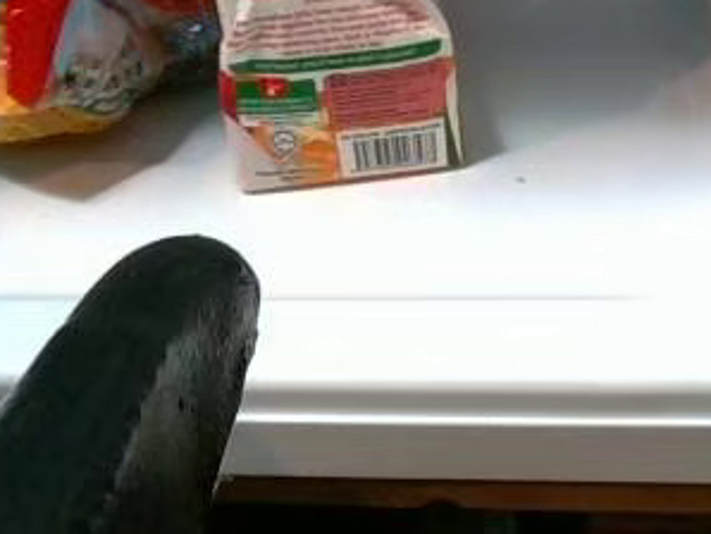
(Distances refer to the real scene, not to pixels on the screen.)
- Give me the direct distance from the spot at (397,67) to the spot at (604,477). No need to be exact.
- About 12 cm.
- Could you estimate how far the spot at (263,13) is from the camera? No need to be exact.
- About 26 cm.
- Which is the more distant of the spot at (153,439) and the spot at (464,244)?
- The spot at (464,244).
